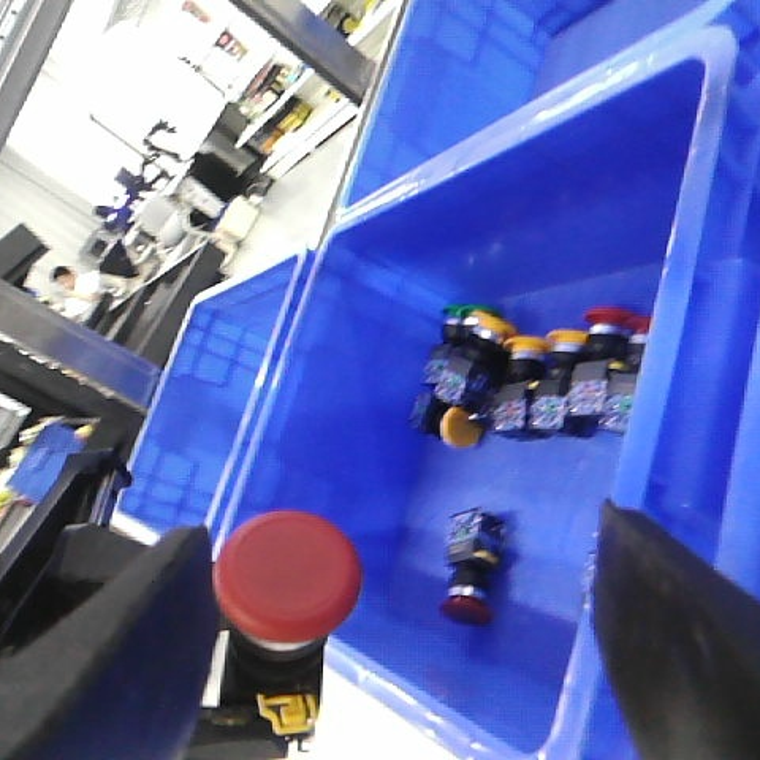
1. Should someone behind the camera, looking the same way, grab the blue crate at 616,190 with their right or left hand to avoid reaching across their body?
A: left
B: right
B
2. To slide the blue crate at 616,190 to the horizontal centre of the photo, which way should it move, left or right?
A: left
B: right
A
